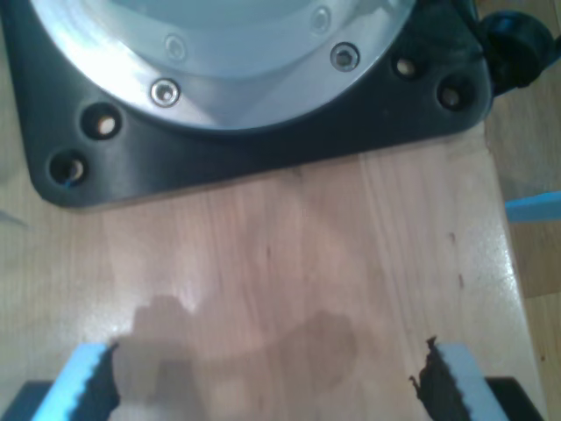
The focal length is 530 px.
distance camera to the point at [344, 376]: 17.1 centimeters.
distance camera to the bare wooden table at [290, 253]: 17.1 centimeters.
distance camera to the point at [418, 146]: 17.2 centimeters.
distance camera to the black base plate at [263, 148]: 15.5 centimeters.
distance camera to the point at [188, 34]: 10.4 centimeters.
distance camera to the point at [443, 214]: 17.2 centimeters.
